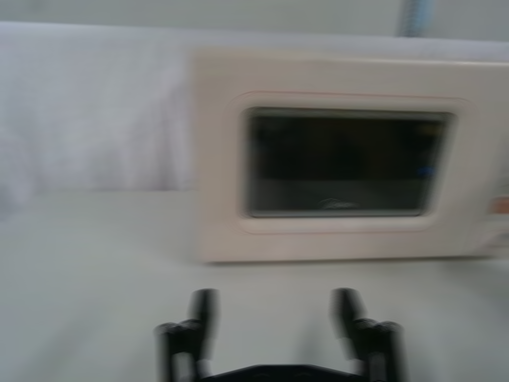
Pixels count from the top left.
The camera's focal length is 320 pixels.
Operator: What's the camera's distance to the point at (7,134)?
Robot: The distance from the camera to the point at (7,134) comes out to 25.0in.
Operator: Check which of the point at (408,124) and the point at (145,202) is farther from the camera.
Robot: Depth comparison of the point at (408,124) and the point at (145,202): the farther is the point at (145,202).
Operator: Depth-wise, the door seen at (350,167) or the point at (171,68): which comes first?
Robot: Of the two, the door seen at (350,167) and the point at (171,68), the one nearest the camera is the door seen at (350,167).
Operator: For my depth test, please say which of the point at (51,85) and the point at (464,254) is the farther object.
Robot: Given the point at (51,85) and the point at (464,254), the farther one from the lens is the point at (51,85).
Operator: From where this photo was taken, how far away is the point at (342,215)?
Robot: Seen from the camera, the point at (342,215) lies at a depth of 15.4in.
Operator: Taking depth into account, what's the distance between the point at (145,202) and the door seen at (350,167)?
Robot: The point at (145,202) and the door seen at (350,167) are 15.3in apart.
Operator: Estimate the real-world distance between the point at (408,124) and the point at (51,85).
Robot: The estimated distance from the point at (51,85) to the point at (408,124) is 25.2in.
